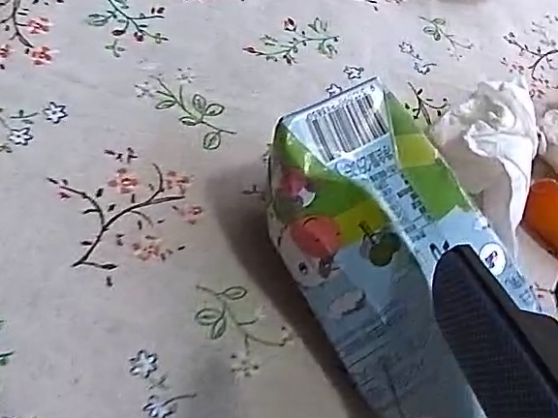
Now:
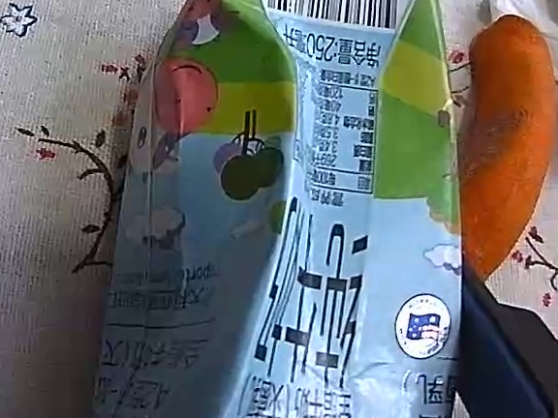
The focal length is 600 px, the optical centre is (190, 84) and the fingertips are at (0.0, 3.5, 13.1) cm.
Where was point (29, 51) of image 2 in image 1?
[60, 133]
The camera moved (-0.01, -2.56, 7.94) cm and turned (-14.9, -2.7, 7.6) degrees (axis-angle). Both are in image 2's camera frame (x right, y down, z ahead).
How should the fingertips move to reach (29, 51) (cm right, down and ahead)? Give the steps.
Match in image 1: (60, 133)
Lens distortion: small
Corrected for the turn = (60, 133) rotated by (14.9, 2.7, -7.6) degrees = (86, -9)
Parallax in y = -9 - 51 = -60 px
Pixels from centre = -9 - 84 = -93 px
Depth = (focal length × move down - pixels from centre × move ahead) / parallax = (600 × (-2.56) - (-93) × 7.94) / (-60) = (-1536 - (-738.42)) / (-60) = -797.58 / (-60) = 13.3 cm
Right of the camera = (x - centre x) × depth / focal length = (29 - 190) × 13.3 / 600 = -3.6 cm
Down from the camera = (y - centre y) × depth / focal length = (51 - 84) × 13.3 / 600 = -0.7 cm
Offset = (right, down, depth) - fingertips = (-3.6, -0.7, 13.3) - (0.0, 3.5, 13.1) = (-3.6, -4.2, 0.2) cm
Is that point where the fingertips would close? no
